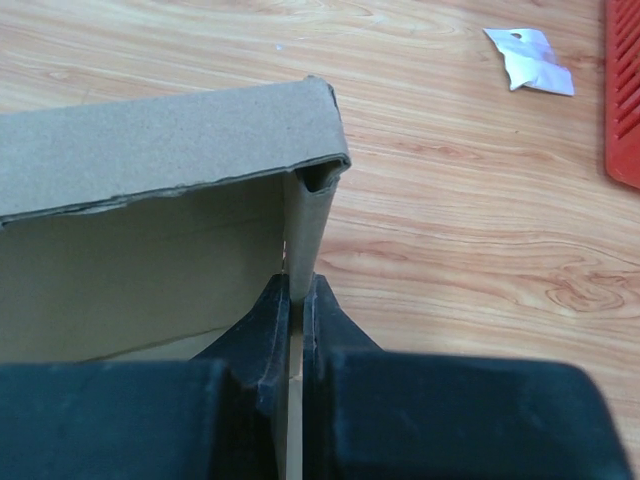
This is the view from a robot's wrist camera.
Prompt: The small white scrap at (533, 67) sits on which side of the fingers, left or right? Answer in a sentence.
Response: To line up with the small white scrap at (533, 67), the gripper must shift right.

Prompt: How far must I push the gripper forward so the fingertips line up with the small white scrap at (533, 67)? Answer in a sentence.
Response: The forward distance from the fingertips along the approach axis to the small white scrap at (533, 67) is 20.6 centimeters.

